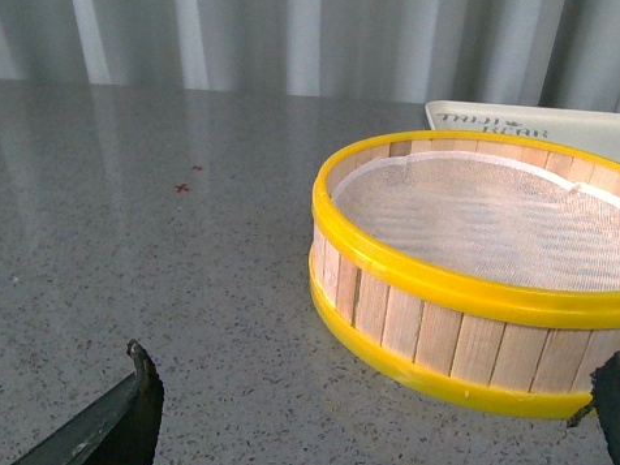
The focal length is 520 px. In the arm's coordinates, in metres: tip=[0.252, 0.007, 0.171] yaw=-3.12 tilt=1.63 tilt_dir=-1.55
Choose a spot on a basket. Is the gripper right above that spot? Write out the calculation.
Basket: pixel (472, 340)
Where the gripper would land: below the image
Error right in the image ≈ 0.055 m
Error up in the image ≈ 0.106 m
Image right, in the arm's axes = (cos(yaw), sin(yaw)) = (cos(-3.12), sin(-3.12)) = (-1.000, -0.022)
Image up, in the arm's axes = (-sin(yaw), cos(yaw)) = (0.022, -1.000)
Move = error right · image right + error up · image up = 0.055 · (-1.000, -0.022) + 0.106 · (0.022, -1.000) = (-0.053, -0.107) m
Target = tip + move = (0.252, 0.007) + (-0.053, -0.107) = (0.199, -0.100) m
Length of the move = √((-0.053)² + (-0.107)²) = 0.119 m
Lined up (within 0.02 m)? 0.119 ≥ 0.02, so no
